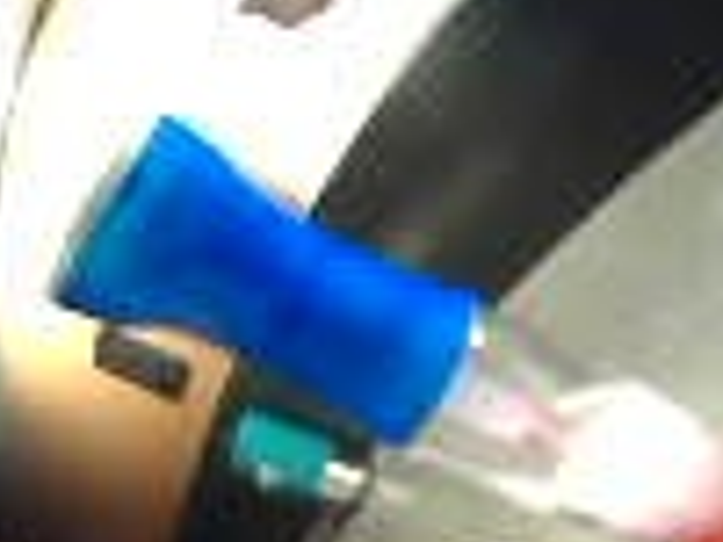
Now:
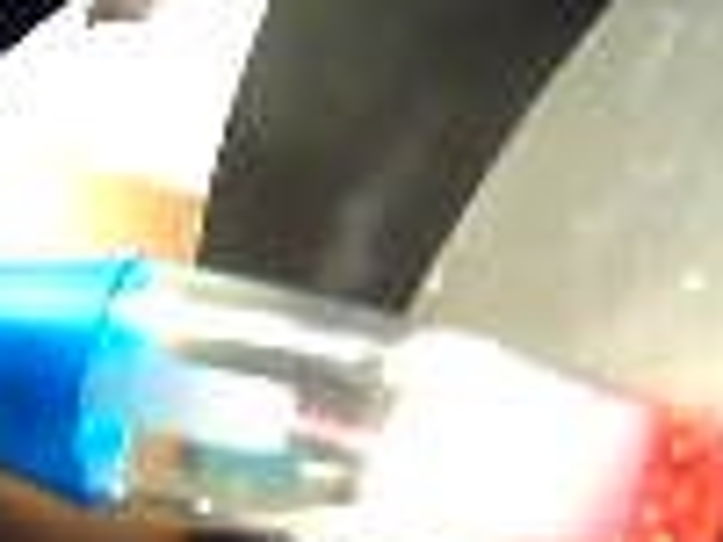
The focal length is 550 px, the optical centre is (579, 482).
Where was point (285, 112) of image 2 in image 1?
[399, 151]
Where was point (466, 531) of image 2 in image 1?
[647, 508]
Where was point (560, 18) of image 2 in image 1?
[647, 126]
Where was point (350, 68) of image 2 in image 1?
[466, 128]
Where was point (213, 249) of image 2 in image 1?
hidden
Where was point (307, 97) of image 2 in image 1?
[422, 143]
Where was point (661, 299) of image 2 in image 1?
out of view
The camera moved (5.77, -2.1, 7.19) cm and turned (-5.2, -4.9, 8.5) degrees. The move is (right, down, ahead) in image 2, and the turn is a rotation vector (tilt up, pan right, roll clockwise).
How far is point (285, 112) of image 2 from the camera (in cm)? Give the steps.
In image 1: (399, 151)
Lens distortion: too large to triangulate
Depth ~ 32.4 cm
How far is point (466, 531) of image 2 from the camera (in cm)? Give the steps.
In image 1: (647, 508)
Lens distortion: small
Without the rotation = (647, 508) rotated by (5.2, 4.9, -8.5) degrees = (695, 444)
Disparity in x = 695 - 466 = 229 px
Pixels from centre = 695 - 579 = 116 px
Depth = (focal length * move right - pixels from centre * move ahead) / disparity = (550 * 5.77 - 116 * 7.19) / 229 = (3173.5 - 834.04) / 229 = 2339.46 / 229 = 10.2 cm
